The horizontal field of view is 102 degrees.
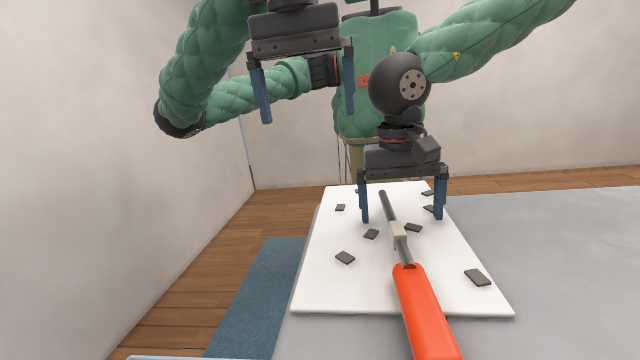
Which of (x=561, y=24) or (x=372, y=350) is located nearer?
(x=372, y=350)

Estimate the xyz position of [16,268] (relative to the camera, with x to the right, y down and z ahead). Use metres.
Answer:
(-1.016, 0.296, 0.864)

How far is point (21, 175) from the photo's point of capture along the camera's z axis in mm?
894

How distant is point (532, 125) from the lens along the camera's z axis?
2.327m

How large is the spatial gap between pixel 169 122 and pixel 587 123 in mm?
3196

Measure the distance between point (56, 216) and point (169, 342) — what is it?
70.5 cm

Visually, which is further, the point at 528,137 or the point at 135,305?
the point at 528,137

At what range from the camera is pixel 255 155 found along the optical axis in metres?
2.747

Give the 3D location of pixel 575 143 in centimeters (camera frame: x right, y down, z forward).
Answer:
(231.4, -33.1, 233.8)

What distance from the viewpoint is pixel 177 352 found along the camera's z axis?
1119mm

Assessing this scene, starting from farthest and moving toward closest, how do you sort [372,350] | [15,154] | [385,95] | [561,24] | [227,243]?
[561,24] → [227,243] → [15,154] → [385,95] → [372,350]

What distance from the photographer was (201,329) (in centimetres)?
121.7

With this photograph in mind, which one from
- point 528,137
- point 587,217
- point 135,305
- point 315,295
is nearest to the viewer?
point 315,295

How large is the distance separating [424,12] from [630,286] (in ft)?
7.959

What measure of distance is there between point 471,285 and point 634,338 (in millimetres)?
128

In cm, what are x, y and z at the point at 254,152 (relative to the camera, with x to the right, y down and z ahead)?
(-69.4, -29.1, 273.6)

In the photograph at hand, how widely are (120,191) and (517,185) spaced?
284.7 centimetres

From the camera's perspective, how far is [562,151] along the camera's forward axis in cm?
237.5

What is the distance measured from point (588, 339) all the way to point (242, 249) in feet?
5.871

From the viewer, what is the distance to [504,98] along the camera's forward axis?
2.277 metres

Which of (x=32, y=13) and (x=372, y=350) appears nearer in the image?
(x=372, y=350)

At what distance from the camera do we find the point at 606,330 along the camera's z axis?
0.242 m

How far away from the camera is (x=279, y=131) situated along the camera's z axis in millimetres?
2623
